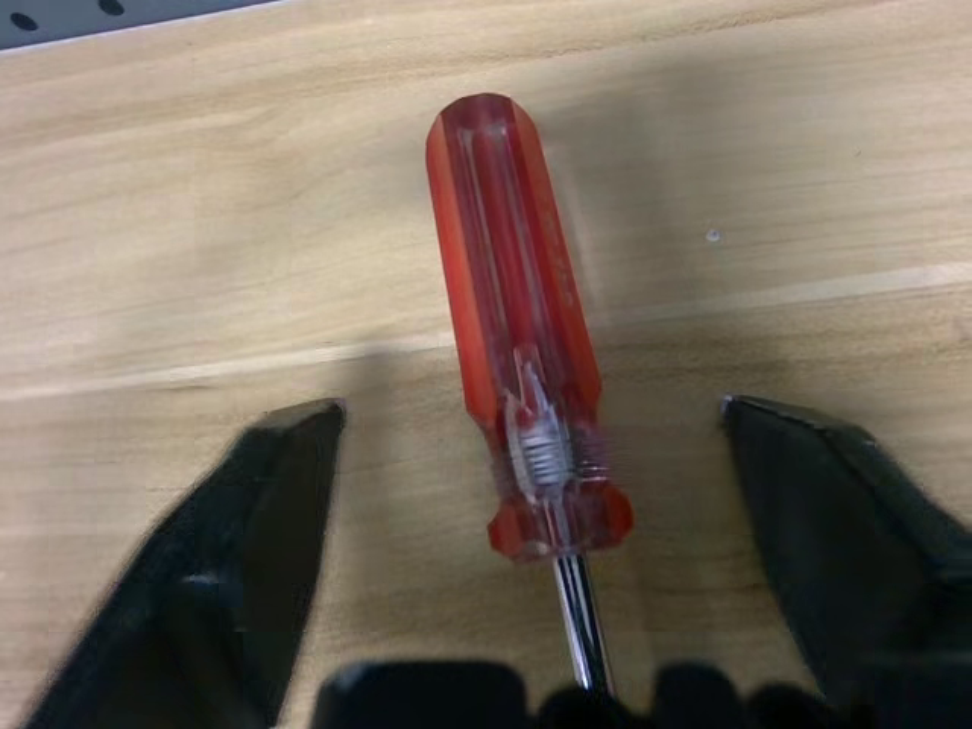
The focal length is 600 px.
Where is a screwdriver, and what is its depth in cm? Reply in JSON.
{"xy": [532, 378], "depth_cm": 9.9}
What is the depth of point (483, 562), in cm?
10.7
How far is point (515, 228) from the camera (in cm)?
10.8
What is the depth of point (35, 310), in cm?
14.3
